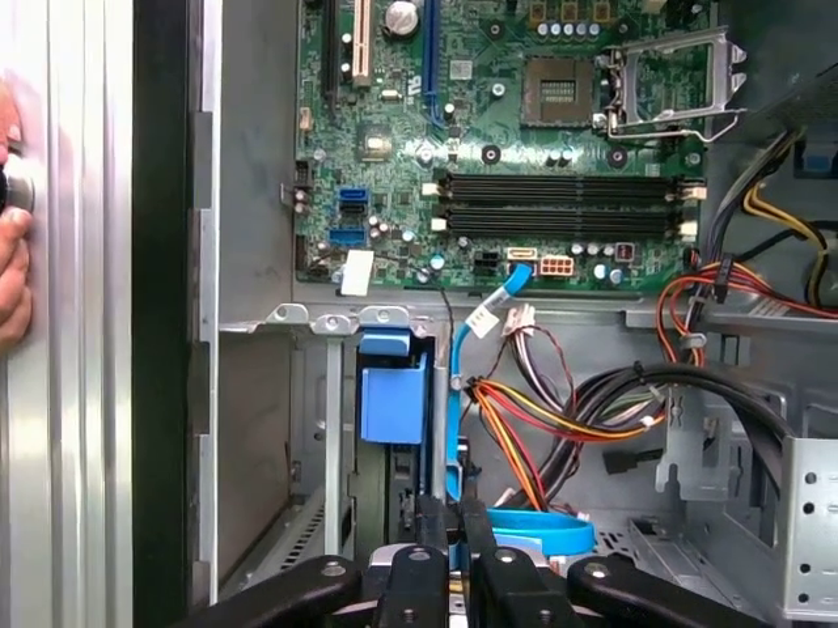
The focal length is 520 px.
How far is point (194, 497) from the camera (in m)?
0.17
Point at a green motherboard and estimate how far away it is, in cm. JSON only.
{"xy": [455, 156], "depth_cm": 31.1}
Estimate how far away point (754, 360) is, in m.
0.25
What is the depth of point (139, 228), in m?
0.17
